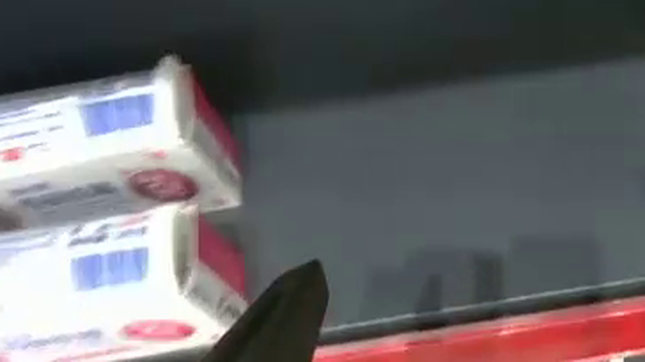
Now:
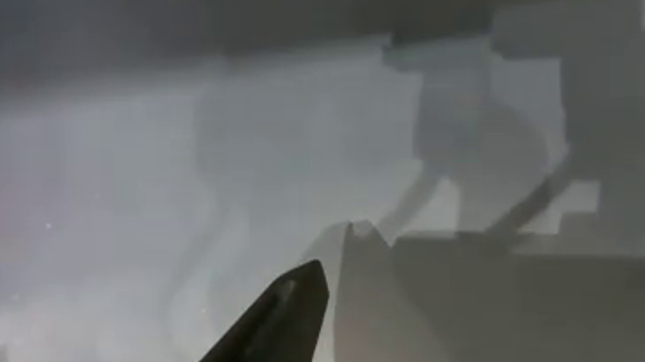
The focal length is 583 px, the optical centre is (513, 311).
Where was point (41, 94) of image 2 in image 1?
[290, 109]
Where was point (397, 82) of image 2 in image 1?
[470, 102]
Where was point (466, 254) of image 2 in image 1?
[506, 171]
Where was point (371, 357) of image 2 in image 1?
[460, 218]
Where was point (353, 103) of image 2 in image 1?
[449, 110]
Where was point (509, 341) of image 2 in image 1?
[530, 207]
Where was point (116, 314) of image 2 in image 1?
[321, 204]
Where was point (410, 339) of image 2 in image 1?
[480, 209]
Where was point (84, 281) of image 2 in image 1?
[304, 189]
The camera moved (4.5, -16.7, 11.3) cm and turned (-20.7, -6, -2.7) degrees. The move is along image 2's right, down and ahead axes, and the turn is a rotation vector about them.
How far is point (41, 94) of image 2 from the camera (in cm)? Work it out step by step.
Same point in image 1: (290, 109)
Lens distortion: too large to triangulate
Depth ~ 15.8 cm
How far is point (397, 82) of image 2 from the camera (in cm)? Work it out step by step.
Same point in image 1: (470, 102)
Lens distortion: small
With the camera's turn undone = (470, 102) rotated by (20.7, 6, 2.7) degrees = (547, -186)
Parallax in y = -186 - 82 = -268 px
Pixels from centre = -186 - 311 = -497 px
Depth = (focal length * move down - pixels from centre * move ahead) / parallax = (583 * (-16.7) - (-497) * 11.3) / (-268) = (-9736.1 - (-5616.1)) / (-268) = -4120 / (-268) = 15.4 cm
